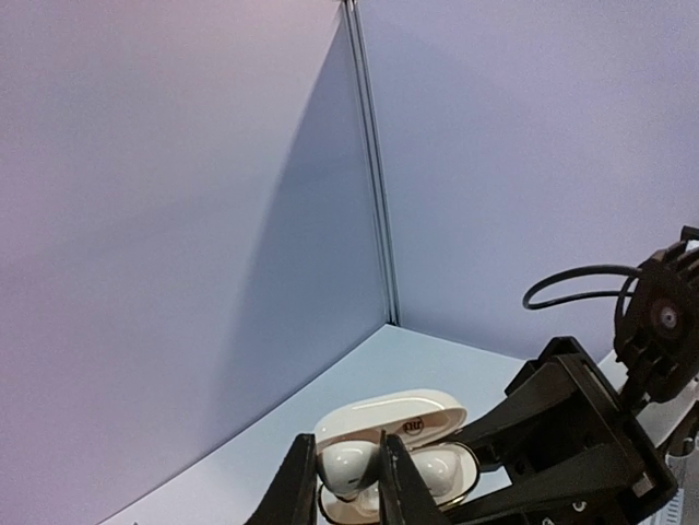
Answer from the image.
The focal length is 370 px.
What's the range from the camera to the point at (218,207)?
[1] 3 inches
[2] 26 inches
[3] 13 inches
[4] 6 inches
2
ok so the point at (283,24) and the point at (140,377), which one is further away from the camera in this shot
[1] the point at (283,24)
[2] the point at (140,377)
1
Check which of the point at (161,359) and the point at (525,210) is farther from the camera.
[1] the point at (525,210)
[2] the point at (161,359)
1
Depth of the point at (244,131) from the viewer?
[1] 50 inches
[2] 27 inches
2
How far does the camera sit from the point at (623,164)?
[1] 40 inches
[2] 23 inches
2
